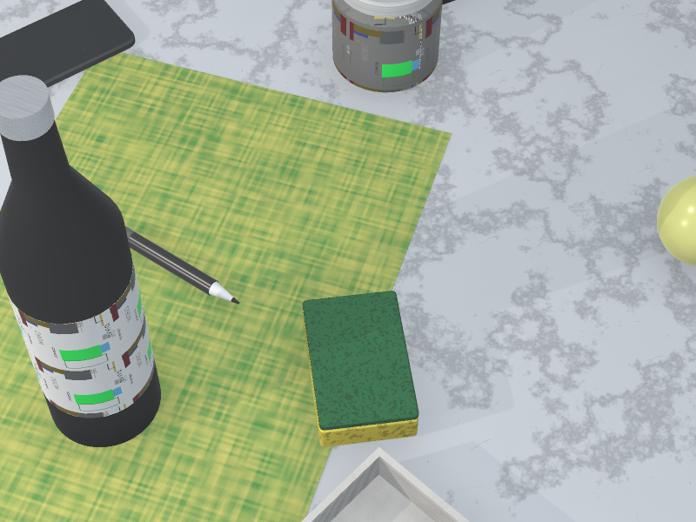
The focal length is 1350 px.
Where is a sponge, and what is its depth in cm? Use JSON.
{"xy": [359, 369], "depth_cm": 90.5}
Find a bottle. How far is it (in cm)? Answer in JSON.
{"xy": [71, 281], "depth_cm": 75.3}
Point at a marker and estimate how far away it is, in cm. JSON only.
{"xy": [177, 266], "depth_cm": 97.7}
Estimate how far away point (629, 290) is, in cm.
98.0
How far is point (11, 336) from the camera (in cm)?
95.6
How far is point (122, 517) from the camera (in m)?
0.873
